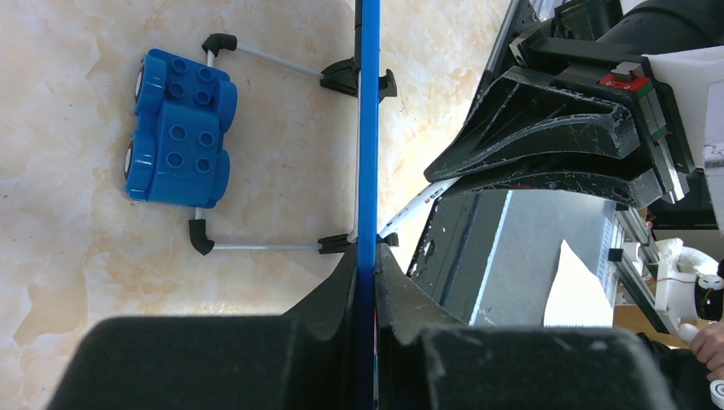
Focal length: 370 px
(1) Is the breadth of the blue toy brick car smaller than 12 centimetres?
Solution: yes
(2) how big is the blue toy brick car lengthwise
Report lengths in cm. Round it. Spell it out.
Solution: nine centimetres
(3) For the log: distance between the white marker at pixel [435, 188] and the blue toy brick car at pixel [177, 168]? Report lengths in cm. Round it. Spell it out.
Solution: sixteen centimetres
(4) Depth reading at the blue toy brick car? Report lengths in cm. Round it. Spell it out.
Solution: twenty-one centimetres
